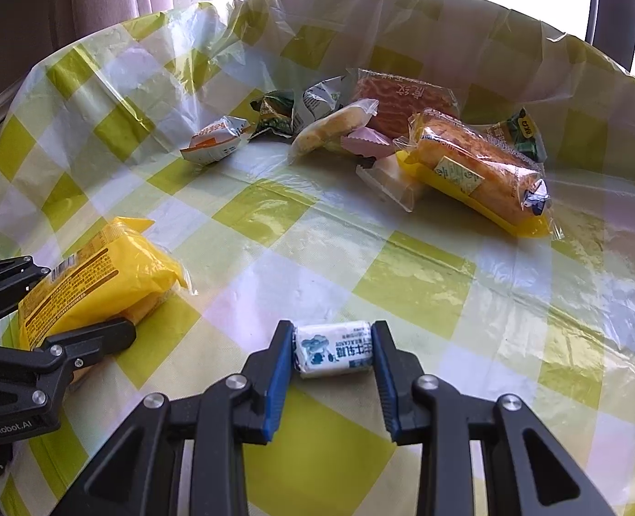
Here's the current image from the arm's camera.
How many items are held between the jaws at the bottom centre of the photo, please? Just one item.
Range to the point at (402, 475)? That's 3.3 in.
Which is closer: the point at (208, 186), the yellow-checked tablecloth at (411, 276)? That would be the yellow-checked tablecloth at (411, 276).
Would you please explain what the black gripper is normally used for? It is normally used for grasping and holding objects.
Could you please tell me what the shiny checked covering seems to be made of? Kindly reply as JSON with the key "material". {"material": "plastic"}
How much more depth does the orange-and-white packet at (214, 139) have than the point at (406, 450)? Approximately 5.0 in.
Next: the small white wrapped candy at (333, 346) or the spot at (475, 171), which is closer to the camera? Looks like the small white wrapped candy.
